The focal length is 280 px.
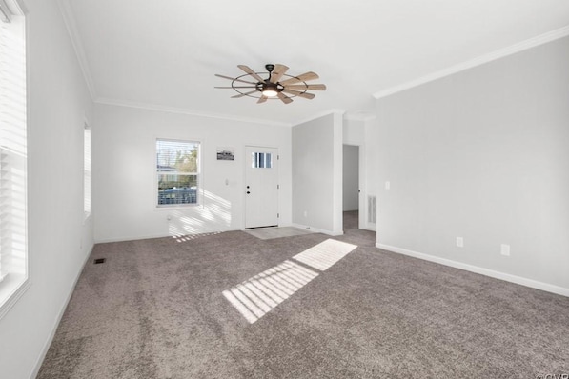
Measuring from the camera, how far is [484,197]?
11.1 feet

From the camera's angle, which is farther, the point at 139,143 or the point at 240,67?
the point at 139,143

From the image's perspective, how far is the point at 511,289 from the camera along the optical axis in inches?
116

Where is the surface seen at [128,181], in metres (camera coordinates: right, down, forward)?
(-2.93, -0.15, 5.40)

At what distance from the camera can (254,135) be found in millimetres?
6724

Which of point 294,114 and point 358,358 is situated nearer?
point 358,358

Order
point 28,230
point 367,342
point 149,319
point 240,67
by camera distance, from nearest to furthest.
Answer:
1. point 28,230
2. point 367,342
3. point 149,319
4. point 240,67

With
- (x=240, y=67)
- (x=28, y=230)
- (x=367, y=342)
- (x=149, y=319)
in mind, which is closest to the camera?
(x=28, y=230)

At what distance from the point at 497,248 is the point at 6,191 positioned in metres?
4.36

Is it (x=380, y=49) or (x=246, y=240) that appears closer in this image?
(x=380, y=49)

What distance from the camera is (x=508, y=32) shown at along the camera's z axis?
111 inches

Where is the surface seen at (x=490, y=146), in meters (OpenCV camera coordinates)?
(2.44, -0.51, 3.31)

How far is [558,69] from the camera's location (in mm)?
2811

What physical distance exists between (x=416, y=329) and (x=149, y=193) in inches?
201

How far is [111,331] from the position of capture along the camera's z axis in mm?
2174

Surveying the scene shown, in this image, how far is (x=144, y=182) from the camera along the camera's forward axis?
5.55m

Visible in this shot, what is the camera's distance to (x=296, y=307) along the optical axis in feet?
8.39

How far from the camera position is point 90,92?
455cm

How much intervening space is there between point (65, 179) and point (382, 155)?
4.17 metres

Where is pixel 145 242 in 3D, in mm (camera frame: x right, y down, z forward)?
(-2531, 962, 5237)

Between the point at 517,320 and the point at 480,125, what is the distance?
2211mm

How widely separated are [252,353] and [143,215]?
449 centimetres

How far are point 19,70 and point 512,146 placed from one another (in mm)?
4270
